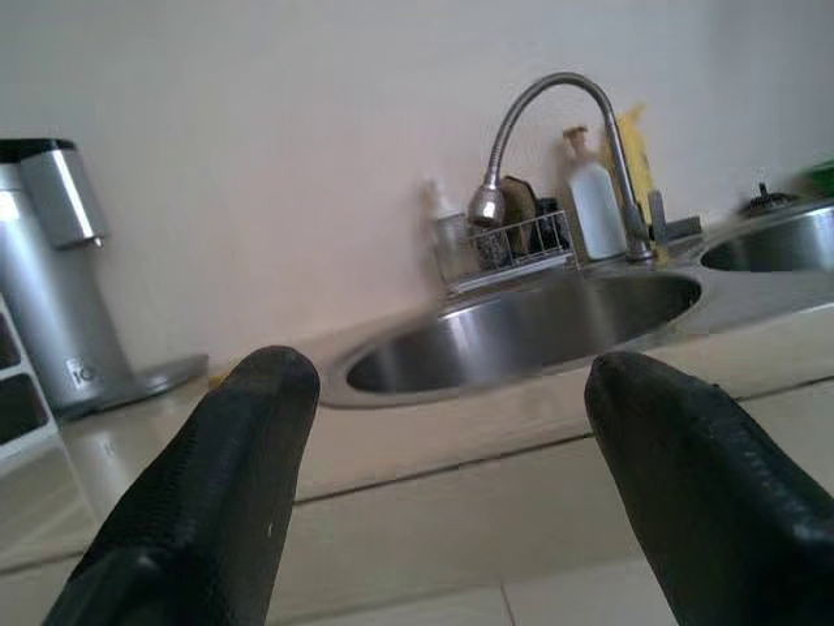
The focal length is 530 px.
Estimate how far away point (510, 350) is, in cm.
74.2
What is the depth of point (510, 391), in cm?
37.0
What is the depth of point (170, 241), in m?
0.872
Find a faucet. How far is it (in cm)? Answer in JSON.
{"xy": [488, 202], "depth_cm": 58.1}
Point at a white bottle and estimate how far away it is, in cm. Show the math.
Pixel: (592, 189)
Endpoints: (576, 127), (609, 255)
Apparent size = √((609 - 576)² + (255 - 127)²) = 132 px
Real size ≈ 18.7 cm
Depth = focal length × real size / apparent size = 530 × 18.7 / 132 = 75.1 cm
